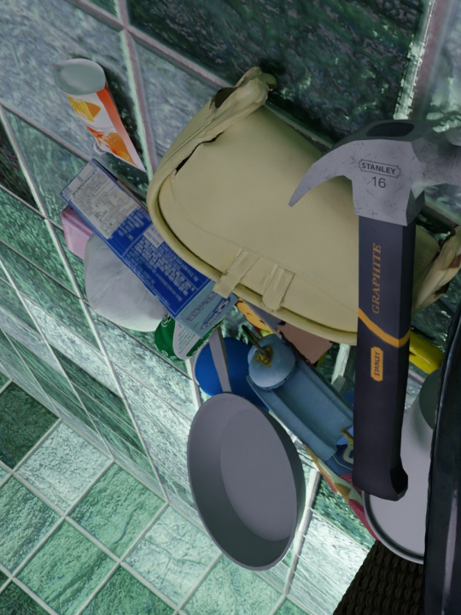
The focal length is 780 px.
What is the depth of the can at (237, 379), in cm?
95.6
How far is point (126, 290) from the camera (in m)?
0.829
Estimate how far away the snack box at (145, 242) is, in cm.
77.6
